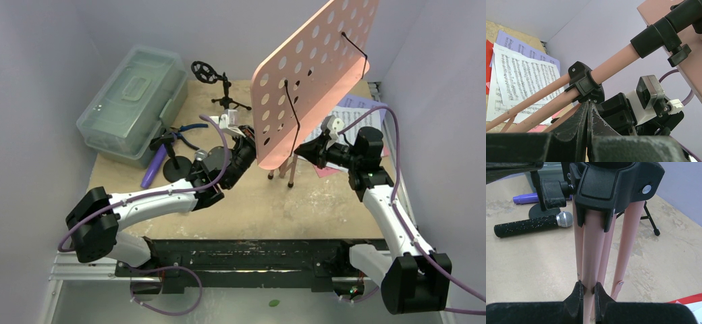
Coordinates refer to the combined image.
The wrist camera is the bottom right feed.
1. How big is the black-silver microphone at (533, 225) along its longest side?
About 22.6 centimeters.
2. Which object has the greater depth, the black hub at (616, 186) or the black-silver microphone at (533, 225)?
The black-silver microphone.
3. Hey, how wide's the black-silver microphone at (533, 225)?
About 4.1 centimeters.
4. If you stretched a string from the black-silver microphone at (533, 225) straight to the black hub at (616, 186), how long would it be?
About 42.6 centimeters.
